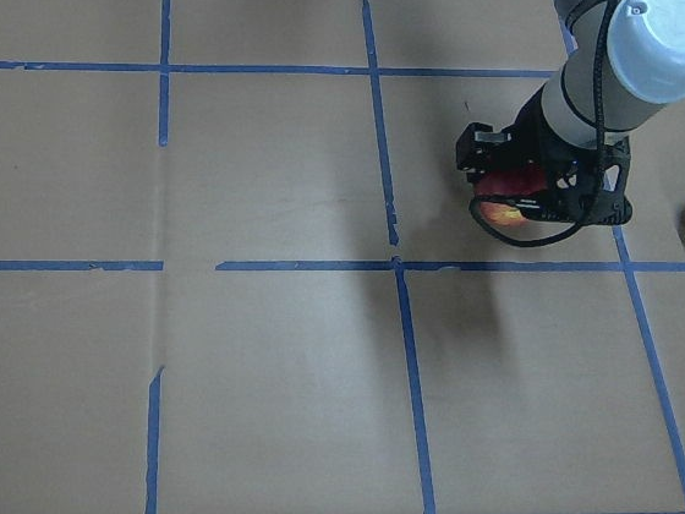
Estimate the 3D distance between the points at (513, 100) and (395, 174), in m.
0.17
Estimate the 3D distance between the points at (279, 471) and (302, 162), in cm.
31.5
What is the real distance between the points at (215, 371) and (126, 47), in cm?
38.8
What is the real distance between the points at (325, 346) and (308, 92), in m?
0.29
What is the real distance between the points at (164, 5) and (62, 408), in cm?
47.3
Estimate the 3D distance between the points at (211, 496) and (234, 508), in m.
0.02
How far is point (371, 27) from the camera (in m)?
1.01
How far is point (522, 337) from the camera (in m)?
0.83
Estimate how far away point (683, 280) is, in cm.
86.9
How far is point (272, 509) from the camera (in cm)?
74.4
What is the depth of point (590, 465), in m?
0.77
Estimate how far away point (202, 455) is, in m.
0.76
